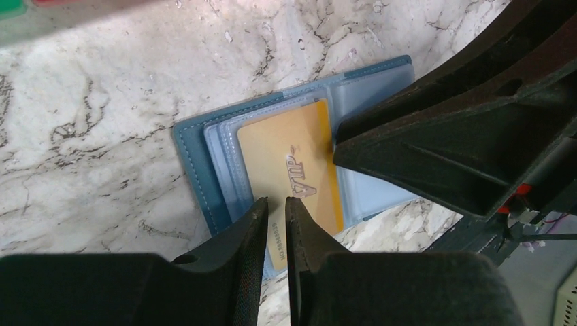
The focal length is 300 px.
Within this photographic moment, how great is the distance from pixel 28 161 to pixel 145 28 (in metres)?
0.07

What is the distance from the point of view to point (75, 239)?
121 millimetres

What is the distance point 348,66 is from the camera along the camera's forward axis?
0.18 metres

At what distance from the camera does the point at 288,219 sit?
0.12 m

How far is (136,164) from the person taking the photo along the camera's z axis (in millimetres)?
126

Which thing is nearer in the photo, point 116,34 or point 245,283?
point 245,283

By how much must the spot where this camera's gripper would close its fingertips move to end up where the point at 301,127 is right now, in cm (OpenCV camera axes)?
(1.3, -4.0, 0.8)

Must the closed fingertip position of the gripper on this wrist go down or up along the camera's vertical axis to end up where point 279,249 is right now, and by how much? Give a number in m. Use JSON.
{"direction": "down", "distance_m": 0.028}

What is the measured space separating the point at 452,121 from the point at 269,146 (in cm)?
8.5

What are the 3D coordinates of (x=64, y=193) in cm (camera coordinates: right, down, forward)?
(-8.9, 1.0, 11.5)

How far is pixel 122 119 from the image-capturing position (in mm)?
120

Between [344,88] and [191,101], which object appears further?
[344,88]

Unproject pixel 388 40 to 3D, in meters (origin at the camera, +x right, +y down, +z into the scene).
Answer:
(0.062, -0.081, 0.188)

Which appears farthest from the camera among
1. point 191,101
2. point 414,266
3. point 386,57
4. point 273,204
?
point 386,57

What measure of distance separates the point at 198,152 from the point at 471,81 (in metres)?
0.13

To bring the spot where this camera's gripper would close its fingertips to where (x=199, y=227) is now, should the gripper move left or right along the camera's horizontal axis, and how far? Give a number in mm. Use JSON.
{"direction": "left", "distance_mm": 39}

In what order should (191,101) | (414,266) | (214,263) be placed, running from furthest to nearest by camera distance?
1. (191,101)
2. (214,263)
3. (414,266)

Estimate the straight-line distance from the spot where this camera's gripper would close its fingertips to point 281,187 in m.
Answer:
0.01

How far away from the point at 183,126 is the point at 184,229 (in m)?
0.05

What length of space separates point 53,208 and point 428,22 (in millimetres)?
241

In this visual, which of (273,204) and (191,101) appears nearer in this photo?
(191,101)

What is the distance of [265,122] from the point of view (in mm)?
146

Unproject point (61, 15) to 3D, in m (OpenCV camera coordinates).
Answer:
(-0.080, -0.053, 0.102)

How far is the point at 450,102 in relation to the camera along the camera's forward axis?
0.422 ft

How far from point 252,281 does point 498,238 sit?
0.39m

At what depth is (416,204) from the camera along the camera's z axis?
252 mm

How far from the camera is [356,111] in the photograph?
17.9cm
